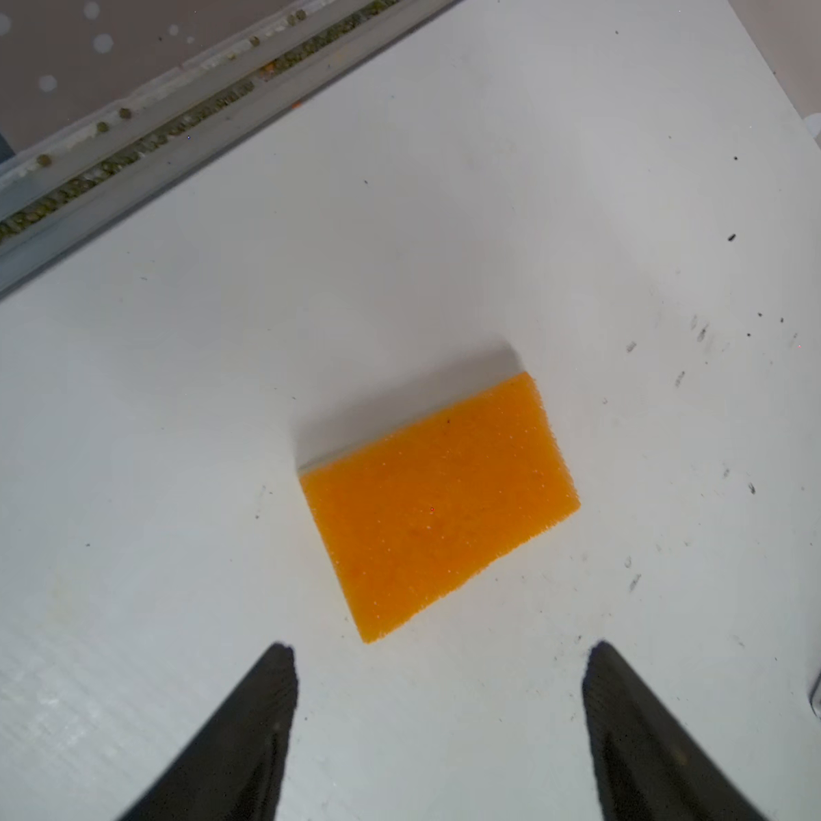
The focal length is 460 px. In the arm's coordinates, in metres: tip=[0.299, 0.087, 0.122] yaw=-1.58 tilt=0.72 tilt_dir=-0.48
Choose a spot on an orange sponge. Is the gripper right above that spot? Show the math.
Orange sponge: pixel (433, 500)
Going straight down, the gripper lands at: (343, 580)
Error right in the image ≈ 0.037 m
Error up in the image ≈ 0.028 m
Image right, in the arm's axes = (cos(yaw), sin(yaw)) = (cos(-1.58), sin(-1.58)) = (-0.009, -1.000)
Image up, in the arm's axes = (-sin(yaw), cos(yaw)) = (1.000, -0.009)
Move = error right × image right + error up × image up = 0.037 × (-0.009, -1.000) + 0.028 × (1.000, -0.009) = (0.028, -0.037) m
Target = tip + move = (0.299, 0.087) + (0.028, -0.037) = (0.327, 0.050) m
Length of the move = √(0.028² + (-0.037)²) = 0.046 m
Lined up (within 0.02 m)? 0.046 ≥ 0.02, so no
